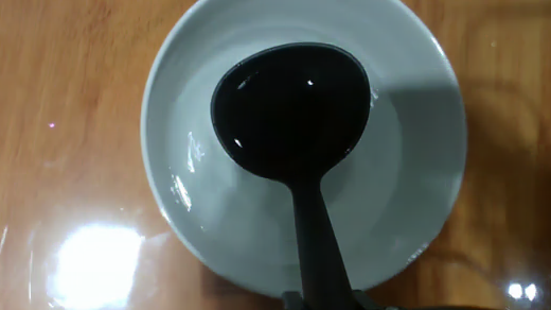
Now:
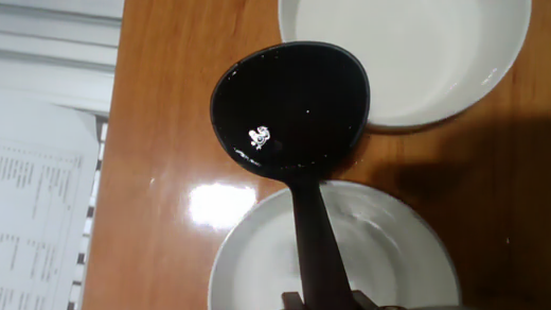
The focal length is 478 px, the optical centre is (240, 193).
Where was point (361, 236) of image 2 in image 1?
out of view
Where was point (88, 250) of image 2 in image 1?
out of view
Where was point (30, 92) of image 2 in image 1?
out of view
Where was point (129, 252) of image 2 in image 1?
out of view
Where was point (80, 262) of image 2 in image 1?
out of view
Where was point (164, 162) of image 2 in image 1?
out of view
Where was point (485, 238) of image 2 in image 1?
out of view
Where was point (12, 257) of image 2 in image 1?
out of view
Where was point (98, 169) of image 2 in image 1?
out of view
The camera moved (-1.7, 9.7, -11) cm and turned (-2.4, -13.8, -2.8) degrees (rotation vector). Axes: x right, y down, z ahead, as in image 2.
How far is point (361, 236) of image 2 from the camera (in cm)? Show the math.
Same point in image 1: out of view, so can't triangulate
Estimated depth ≈ 41.0 cm
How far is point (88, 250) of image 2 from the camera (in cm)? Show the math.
Same point in image 1: out of view, so can't triangulate
Estimated depth ≈ 44.9 cm
